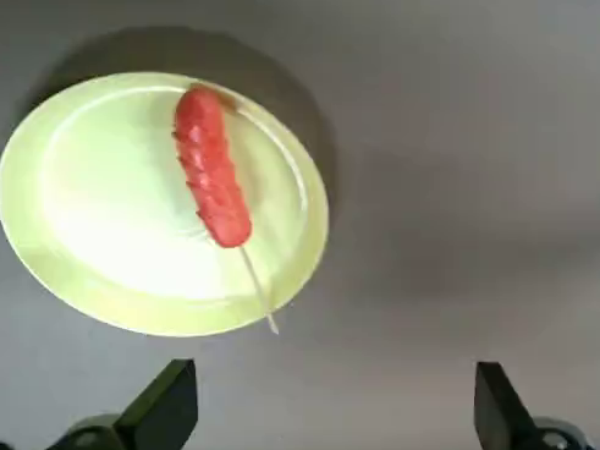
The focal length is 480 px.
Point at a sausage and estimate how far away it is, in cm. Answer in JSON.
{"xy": [213, 168], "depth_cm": 25.4}
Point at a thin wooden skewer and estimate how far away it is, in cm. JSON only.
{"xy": [259, 289], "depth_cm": 33.3}
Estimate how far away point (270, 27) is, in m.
0.247
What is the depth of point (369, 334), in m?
0.385
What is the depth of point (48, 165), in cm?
26.7
